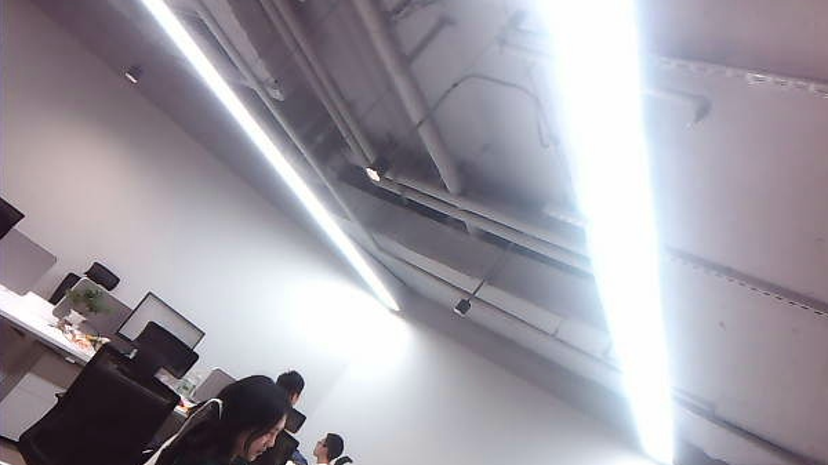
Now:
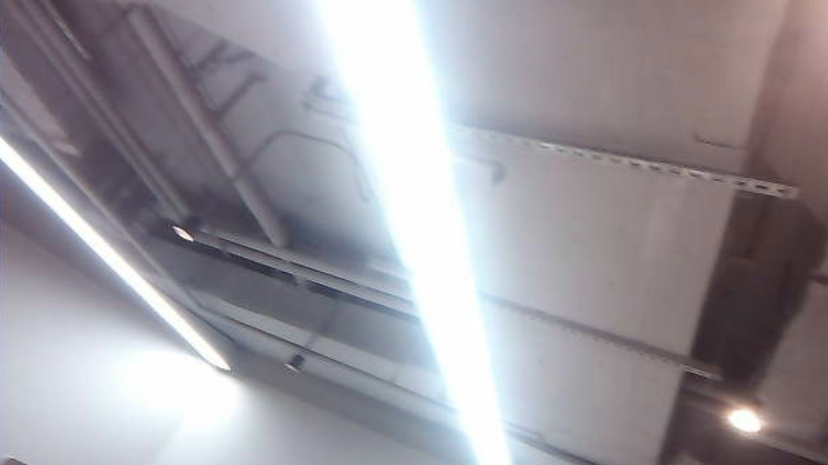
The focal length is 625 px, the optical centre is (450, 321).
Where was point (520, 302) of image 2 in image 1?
[707, 258]
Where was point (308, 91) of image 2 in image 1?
[506, 26]
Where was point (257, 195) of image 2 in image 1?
[438, 142]
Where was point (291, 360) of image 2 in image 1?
[459, 305]
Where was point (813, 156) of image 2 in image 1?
out of view
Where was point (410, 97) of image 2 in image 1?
[613, 26]
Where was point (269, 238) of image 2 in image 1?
[446, 184]
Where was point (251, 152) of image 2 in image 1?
[437, 97]
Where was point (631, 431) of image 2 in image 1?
[819, 410]
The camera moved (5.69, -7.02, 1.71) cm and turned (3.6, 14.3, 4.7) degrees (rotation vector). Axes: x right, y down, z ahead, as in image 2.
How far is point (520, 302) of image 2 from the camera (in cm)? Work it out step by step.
Same point in image 1: (707, 258)
Lens distortion: small
With the camera's turn undone = (707, 258) rotated by (-3.6, -14.3, -4.7) degrees = (534, 287)
Parallax in y = 287 − 302 = -15 px
Pixels from centre = 287 − 321 = -34 px
Depth = (focal length × move down − pixels from centre × move ahead) ÷ parallax = (625 × (-7.02) − (-34) × 1.71) ÷ (-15) = (-4387.5 − (-58.14)) ÷ (-15) = -4329.36 ÷ (-15) = 288.6 cm
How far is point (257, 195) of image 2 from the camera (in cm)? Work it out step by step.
Same point in image 1: (438, 142)
Lens distortion: small
With the camera's turn undone = (438, 142) rotated by (-3.6, -14.3, -4.7) degrees = (266, 186)
Parallax in x = 266 − 257 = 9 px, too small to triangulate
Depth by eye ≈ 462.0 cm
